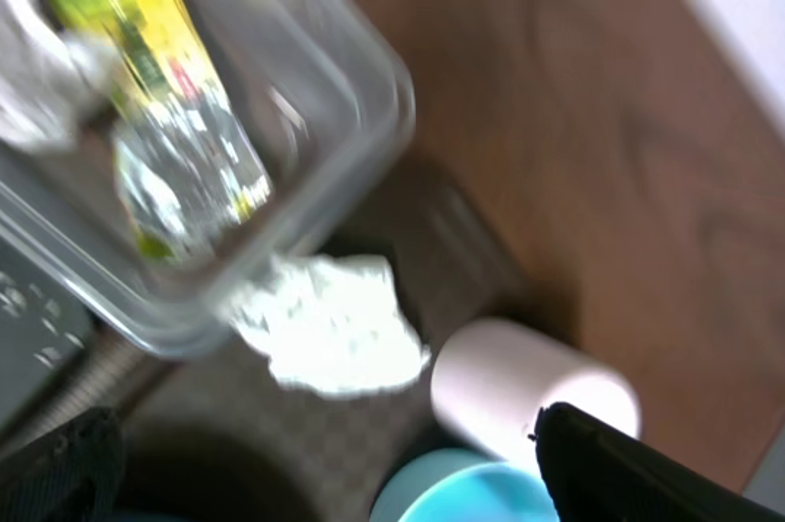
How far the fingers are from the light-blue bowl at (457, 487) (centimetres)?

19.8

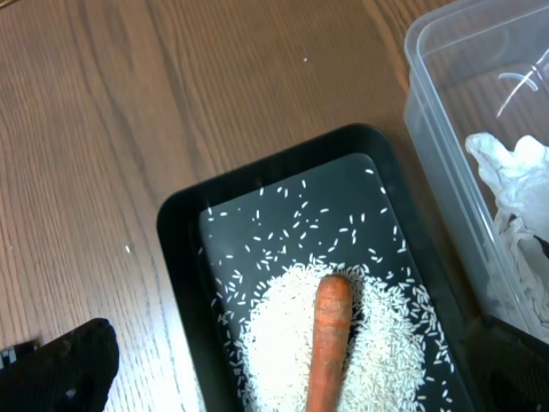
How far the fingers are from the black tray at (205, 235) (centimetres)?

23.4

